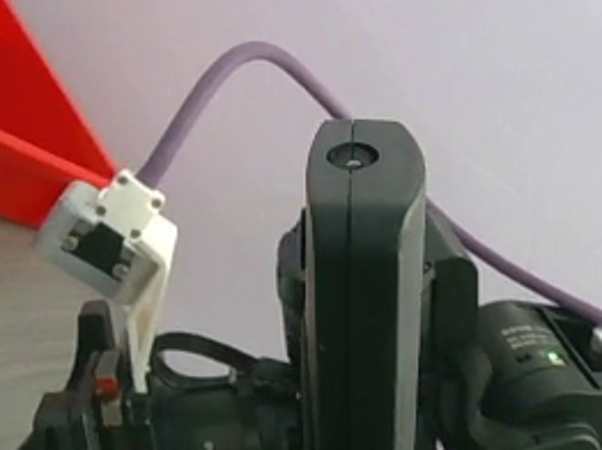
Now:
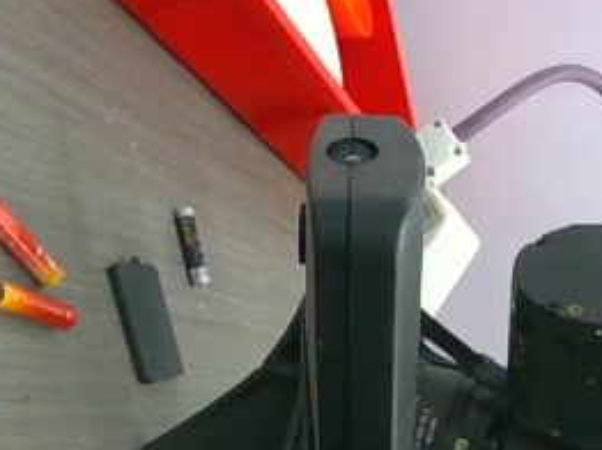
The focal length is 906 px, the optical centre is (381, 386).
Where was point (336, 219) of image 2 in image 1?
moved
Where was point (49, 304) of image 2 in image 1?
out of view
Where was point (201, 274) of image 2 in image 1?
out of view
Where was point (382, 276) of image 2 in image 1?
moved
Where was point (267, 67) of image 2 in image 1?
out of view
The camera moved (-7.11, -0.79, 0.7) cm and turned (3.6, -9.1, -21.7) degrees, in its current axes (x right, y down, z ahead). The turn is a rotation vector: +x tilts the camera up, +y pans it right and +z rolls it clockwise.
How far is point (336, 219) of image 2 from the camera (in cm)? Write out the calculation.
Same point in image 1: it moved, so can't triangulate
Depth by eye ≈ 8.9 cm
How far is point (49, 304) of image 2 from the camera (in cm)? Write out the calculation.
Same point in image 1: out of view, so can't triangulate
Depth by eye ≈ 34.4 cm
